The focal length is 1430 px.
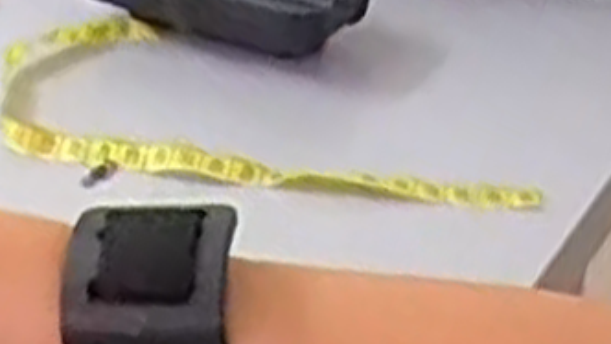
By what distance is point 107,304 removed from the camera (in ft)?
1.014

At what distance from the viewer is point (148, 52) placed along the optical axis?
0.534 meters

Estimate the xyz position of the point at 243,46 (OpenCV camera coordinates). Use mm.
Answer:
(-22, -45, 516)

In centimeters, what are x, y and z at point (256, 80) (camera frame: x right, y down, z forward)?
(-1.8, -3.4, 52.3)

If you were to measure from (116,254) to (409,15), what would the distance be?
0.252 meters

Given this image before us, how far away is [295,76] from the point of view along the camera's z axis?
20.21 inches

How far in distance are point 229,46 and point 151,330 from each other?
22.6cm

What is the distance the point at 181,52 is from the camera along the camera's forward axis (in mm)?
529

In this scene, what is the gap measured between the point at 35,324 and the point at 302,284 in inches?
2.34

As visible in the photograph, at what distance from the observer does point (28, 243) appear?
0.315 metres

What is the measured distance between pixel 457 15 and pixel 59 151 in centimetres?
16.6

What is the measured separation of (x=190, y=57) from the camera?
52.8 centimetres

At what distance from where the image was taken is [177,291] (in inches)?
12.10

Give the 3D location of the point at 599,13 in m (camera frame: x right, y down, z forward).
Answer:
(0.113, -0.061, 0.543)

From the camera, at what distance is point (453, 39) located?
1.752 feet

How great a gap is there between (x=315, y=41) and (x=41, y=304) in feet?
0.697

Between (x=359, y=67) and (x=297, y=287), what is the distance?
0.686 feet

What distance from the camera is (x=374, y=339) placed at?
0.321 meters

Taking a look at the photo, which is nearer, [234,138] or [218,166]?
[218,166]
